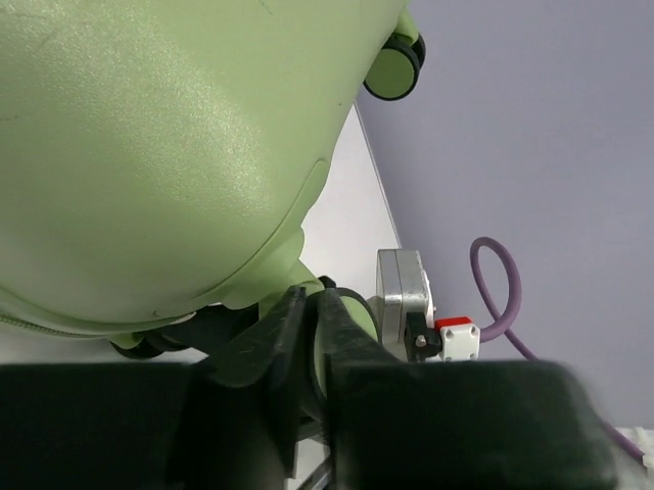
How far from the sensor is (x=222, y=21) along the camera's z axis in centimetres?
12.4

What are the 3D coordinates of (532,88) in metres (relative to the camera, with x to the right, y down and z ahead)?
(0.292, -0.234, 0.569)

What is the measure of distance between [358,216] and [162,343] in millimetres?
376

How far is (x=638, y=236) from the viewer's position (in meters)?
0.540

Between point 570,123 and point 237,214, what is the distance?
0.583 meters

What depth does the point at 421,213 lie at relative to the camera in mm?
700

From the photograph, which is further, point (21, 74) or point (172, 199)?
point (172, 199)

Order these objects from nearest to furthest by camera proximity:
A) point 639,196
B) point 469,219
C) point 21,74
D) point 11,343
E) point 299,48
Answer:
point 21,74
point 299,48
point 11,343
point 639,196
point 469,219

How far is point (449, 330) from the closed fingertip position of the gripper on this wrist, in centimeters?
8.4

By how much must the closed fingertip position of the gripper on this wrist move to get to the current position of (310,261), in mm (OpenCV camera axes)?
(-18, -3, 341)

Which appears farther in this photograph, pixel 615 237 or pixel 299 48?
pixel 615 237

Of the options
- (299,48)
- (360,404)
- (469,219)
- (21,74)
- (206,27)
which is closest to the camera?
(360,404)

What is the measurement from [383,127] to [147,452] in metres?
0.718

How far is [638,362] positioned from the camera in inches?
22.55

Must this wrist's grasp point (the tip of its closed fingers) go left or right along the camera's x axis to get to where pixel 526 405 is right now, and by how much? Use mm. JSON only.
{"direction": "right", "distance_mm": 22}

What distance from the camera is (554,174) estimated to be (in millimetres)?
578

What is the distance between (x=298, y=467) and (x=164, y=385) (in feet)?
1.379

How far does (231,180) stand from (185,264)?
0.033 metres

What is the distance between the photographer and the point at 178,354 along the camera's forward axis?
0.330 metres

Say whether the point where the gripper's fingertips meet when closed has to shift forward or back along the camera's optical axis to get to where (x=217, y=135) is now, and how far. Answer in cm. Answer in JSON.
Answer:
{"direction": "back", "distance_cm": 2.7}

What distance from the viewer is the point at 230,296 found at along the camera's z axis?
0.517ft

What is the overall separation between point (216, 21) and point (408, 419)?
0.131 m

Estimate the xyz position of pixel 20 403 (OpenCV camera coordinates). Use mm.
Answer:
(-25, 12, 32)

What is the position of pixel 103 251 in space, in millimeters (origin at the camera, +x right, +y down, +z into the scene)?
(-70, 0, 123)

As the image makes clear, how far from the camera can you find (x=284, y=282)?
0.527ft

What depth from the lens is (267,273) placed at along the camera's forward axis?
0.154m

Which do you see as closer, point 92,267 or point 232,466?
point 232,466
